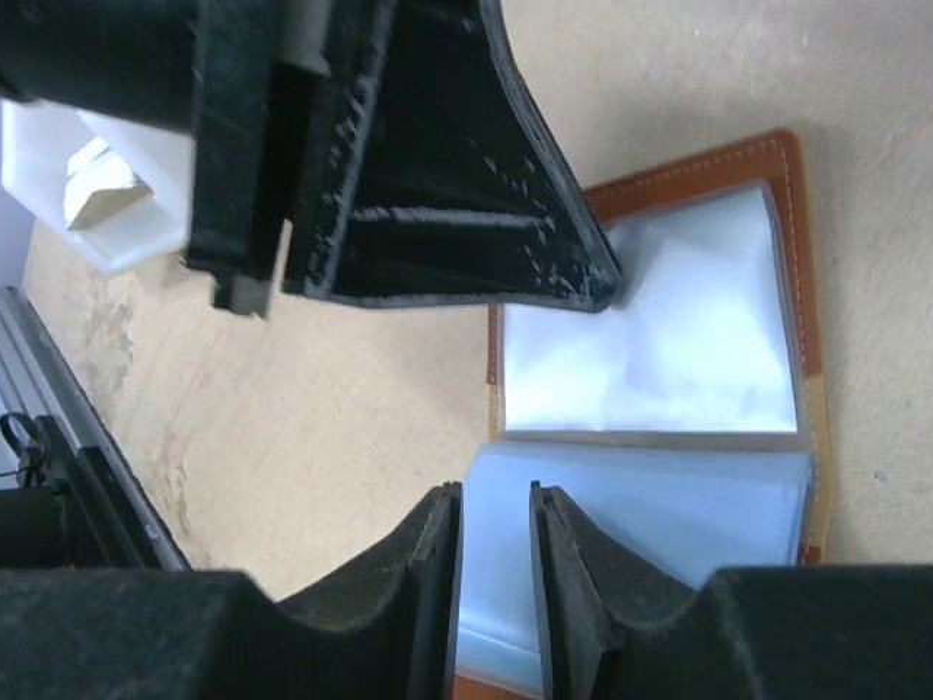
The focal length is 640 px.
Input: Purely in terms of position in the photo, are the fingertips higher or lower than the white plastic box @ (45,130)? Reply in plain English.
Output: In the photo, the fingertips appear lower than the white plastic box @ (45,130).
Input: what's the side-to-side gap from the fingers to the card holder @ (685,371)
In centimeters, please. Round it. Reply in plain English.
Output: The side-to-side move that centers the gripper on the card holder @ (685,371) is 5 cm to the right.
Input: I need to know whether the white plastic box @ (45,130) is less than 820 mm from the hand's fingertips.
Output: Yes.
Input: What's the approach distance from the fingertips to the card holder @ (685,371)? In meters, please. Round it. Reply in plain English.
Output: The forward distance from the fingertips along the gripper's axis to the card holder @ (685,371) is 0.03 m.
